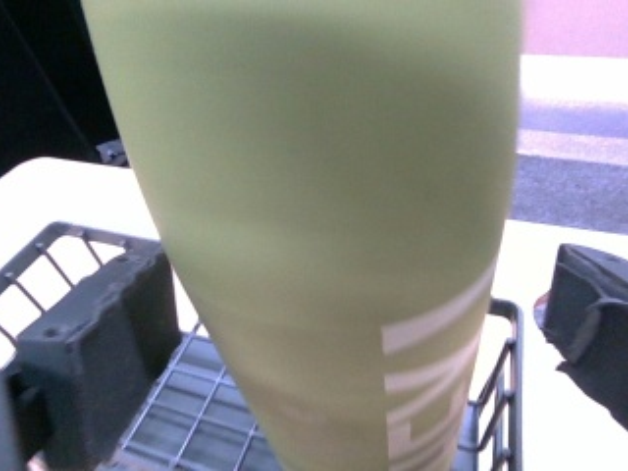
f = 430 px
(1) Depth to the point at (59, 91), please. (Unit: m)
Solution: 1.246
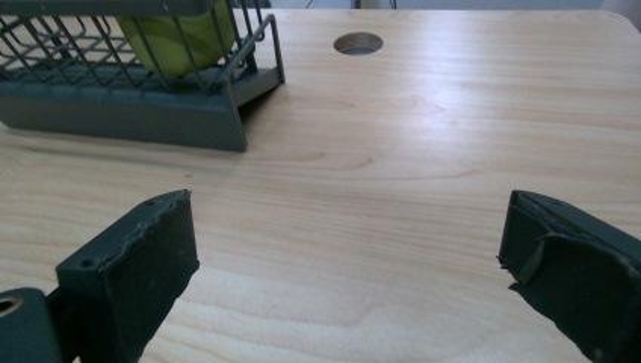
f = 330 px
(2) Depth to the table seen at (452, 135), please. (Unit: m)
Solution: 0.234
